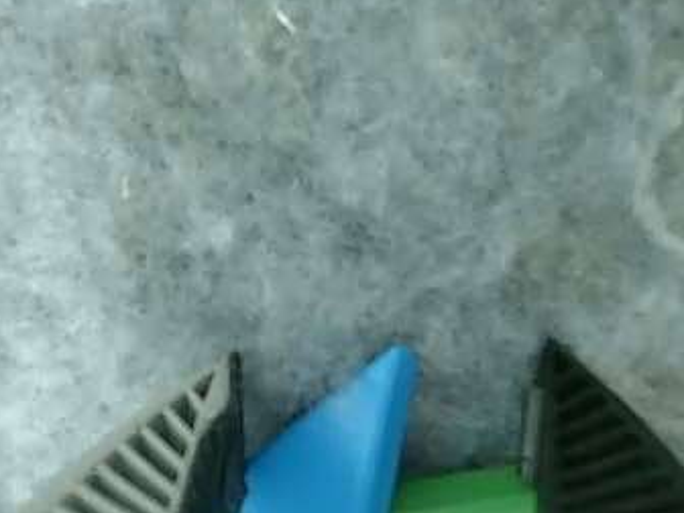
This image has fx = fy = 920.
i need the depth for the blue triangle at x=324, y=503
114mm
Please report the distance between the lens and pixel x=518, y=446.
119mm
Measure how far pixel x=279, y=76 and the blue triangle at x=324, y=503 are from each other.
52mm
